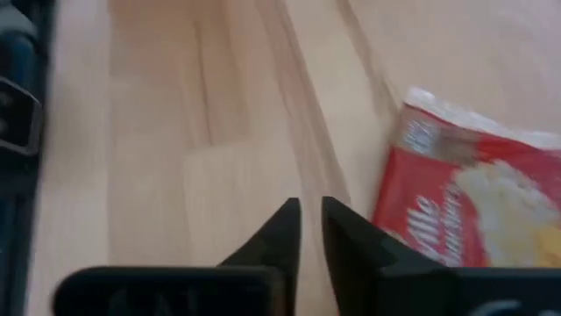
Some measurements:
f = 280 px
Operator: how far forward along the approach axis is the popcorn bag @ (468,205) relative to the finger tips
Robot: 3.8 centimeters
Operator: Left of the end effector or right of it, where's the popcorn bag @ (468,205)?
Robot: right
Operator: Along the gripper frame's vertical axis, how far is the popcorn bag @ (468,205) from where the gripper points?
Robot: down by 2.1 centimeters
